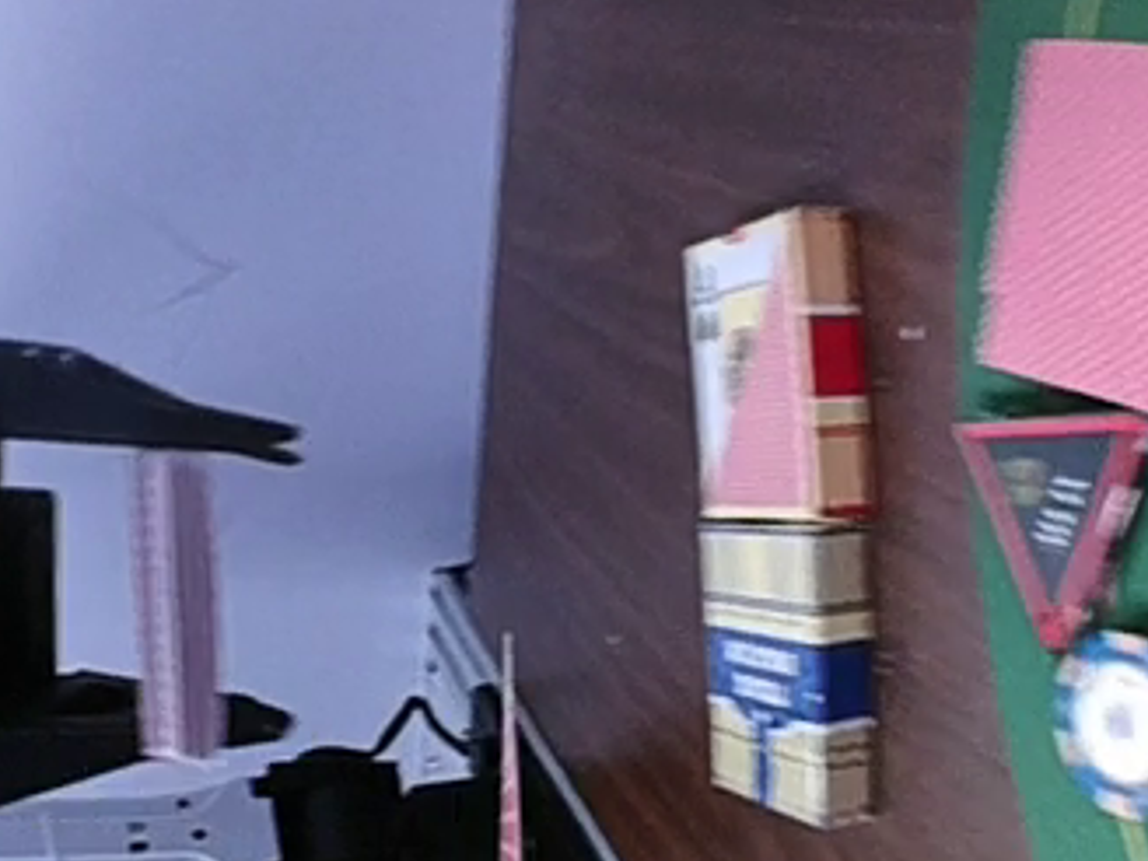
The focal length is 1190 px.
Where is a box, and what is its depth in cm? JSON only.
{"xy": [778, 344], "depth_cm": 34.4}
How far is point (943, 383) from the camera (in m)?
0.303
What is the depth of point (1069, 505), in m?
0.243
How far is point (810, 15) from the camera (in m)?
0.351
